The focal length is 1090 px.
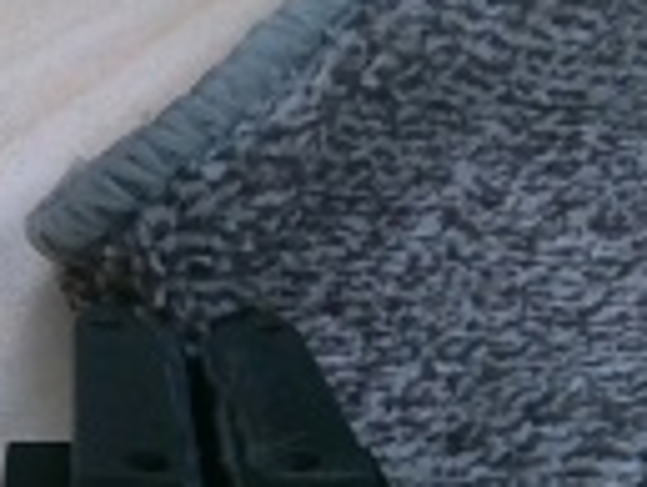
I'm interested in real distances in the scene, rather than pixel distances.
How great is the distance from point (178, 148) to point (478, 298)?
0.115 ft

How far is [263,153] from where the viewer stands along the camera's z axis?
105mm

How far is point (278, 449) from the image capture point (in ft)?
0.259

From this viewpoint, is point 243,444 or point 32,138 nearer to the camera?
point 243,444

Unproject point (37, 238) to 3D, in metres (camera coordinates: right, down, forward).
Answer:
(-0.029, -0.001, 0.109)

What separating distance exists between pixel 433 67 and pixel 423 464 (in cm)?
4.4

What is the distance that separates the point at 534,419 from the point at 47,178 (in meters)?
0.060

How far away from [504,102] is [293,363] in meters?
0.048

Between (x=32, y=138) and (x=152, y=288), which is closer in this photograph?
(x=152, y=288)

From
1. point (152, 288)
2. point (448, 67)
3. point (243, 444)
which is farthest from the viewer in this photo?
point (448, 67)

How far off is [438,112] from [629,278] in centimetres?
2.6

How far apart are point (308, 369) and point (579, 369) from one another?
0.109 feet

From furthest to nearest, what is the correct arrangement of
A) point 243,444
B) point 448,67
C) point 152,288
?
point 448,67, point 152,288, point 243,444

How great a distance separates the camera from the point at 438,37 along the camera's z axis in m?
0.123

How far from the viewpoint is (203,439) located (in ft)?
0.288

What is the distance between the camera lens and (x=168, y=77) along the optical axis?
5.45 inches

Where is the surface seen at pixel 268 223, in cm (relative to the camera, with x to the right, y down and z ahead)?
(-0.6, -0.2, 10.7)

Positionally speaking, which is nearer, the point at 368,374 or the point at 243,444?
the point at 243,444

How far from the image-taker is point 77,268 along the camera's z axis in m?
0.100

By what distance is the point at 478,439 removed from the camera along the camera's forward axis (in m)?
0.104

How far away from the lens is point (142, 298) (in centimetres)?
10.0

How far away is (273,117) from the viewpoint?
0.106 metres

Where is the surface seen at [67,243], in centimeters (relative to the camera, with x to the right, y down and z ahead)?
(-2.3, 0.0, 9.7)
